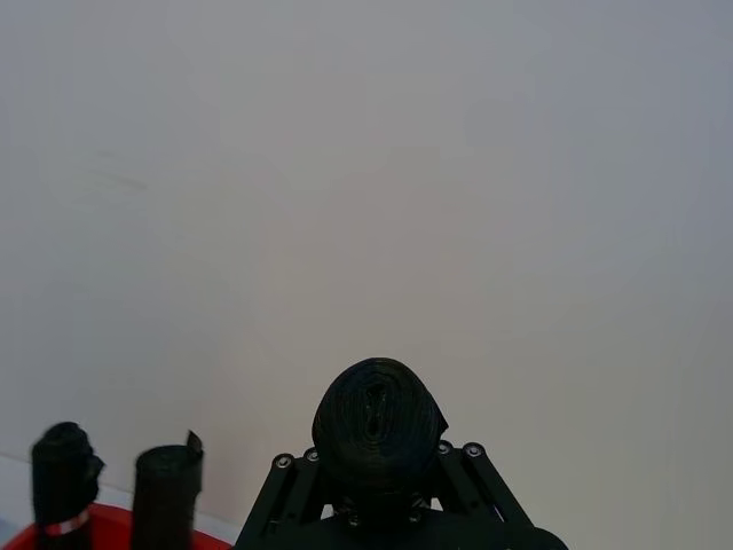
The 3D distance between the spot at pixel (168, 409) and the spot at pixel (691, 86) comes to 54.7 cm.
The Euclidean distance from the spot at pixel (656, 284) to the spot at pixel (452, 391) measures 19.0 cm.
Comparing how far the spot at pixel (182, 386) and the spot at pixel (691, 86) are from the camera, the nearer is the spot at pixel (691, 86).
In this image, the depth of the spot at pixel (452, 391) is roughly 41.4 cm.
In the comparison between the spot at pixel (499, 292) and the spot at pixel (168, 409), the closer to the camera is the spot at pixel (499, 292).
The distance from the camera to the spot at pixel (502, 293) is 38.6 cm.
